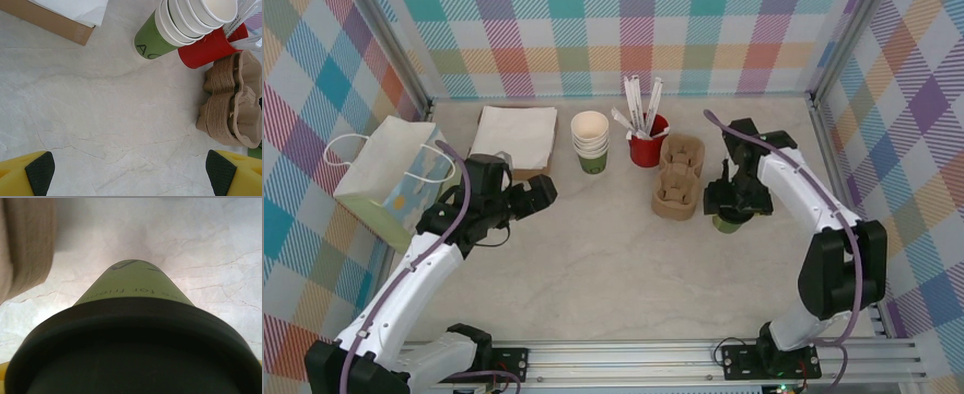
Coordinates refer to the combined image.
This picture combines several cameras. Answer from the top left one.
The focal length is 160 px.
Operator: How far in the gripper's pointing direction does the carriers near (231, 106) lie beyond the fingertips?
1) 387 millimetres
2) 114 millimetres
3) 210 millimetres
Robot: 3) 210 millimetres
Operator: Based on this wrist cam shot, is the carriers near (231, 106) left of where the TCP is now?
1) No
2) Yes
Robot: 1) No
